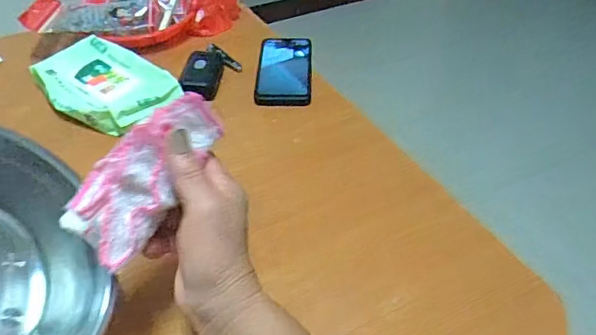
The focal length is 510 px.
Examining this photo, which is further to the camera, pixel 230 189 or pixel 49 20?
pixel 49 20

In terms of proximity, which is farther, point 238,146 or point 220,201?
point 238,146

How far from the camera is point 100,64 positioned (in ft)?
2.287

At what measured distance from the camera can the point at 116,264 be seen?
33.4 centimetres

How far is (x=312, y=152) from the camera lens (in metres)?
0.610

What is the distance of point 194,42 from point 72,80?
21.0cm

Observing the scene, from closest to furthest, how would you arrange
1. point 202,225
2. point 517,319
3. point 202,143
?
point 202,225, point 202,143, point 517,319

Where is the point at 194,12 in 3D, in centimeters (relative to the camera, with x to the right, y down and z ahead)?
(-16.3, -24.4, 79.8)

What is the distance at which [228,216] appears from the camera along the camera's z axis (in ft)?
1.097

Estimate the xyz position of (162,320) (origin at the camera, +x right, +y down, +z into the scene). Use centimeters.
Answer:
(-11.7, 13.3, 43.9)

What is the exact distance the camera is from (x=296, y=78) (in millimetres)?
693

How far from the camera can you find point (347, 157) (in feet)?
1.903

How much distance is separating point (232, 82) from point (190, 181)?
40.0 cm

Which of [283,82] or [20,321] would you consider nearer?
[20,321]

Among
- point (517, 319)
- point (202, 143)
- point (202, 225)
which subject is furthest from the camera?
point (517, 319)

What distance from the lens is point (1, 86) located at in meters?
0.718

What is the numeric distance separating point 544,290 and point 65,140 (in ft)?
1.899

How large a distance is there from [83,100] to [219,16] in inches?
11.09

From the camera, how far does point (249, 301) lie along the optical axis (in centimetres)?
32.7

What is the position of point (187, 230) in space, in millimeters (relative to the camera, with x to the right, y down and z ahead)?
(-73, 42, 332)

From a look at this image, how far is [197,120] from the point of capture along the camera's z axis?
364 mm

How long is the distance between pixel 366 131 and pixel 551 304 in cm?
26.3

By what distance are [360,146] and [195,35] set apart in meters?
0.387
